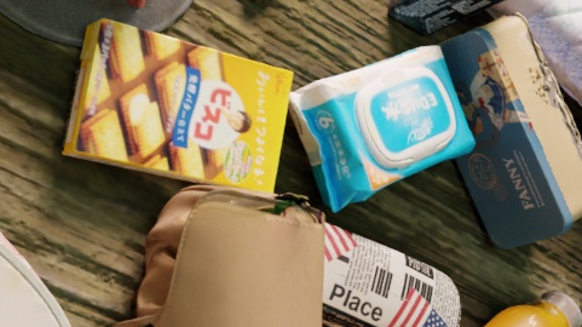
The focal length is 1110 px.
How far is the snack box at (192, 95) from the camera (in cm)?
72.6
